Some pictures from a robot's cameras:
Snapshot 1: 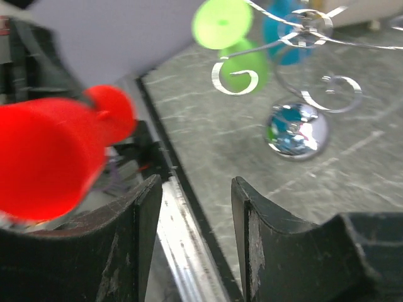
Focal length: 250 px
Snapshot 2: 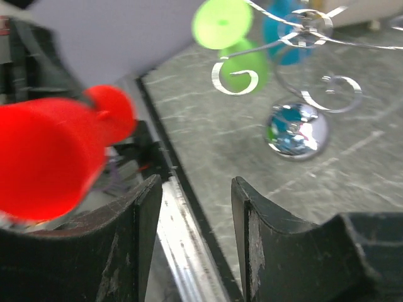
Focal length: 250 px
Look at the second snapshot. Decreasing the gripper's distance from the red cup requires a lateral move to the left.
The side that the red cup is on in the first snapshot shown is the left.
